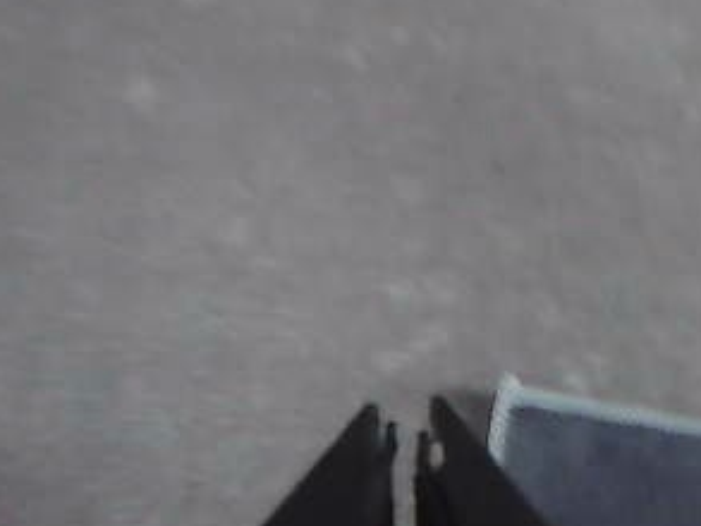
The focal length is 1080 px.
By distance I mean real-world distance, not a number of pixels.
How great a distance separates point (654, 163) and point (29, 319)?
30.4 cm

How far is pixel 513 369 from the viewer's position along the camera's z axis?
16.80 inches

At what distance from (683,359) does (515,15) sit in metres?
0.217

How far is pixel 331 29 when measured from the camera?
52.4cm

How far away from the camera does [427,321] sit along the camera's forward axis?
429mm

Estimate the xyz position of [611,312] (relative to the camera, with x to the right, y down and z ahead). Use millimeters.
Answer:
(110, 21, 459)

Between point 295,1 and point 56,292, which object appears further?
point 295,1

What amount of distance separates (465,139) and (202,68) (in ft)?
0.409

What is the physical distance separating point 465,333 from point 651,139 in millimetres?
176

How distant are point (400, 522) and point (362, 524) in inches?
0.65

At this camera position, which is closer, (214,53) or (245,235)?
(245,235)

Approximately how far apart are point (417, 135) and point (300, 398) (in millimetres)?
155

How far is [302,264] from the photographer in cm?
43.1

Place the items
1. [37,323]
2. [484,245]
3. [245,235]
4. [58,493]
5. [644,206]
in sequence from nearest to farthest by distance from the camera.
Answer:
[58,493]
[37,323]
[245,235]
[484,245]
[644,206]

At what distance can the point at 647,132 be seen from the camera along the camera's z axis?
540 mm

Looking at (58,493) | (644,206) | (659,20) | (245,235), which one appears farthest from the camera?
(659,20)

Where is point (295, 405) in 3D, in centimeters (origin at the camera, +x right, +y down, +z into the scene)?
(-1.9, 5.0, 39.1)

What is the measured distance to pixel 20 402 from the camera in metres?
0.365

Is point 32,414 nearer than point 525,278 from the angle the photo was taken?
Yes

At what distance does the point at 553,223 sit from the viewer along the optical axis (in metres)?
0.482

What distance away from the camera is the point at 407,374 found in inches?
16.22

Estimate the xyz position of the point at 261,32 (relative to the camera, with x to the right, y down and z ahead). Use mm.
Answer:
(-42, -109, 509)

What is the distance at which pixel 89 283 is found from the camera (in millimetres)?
399
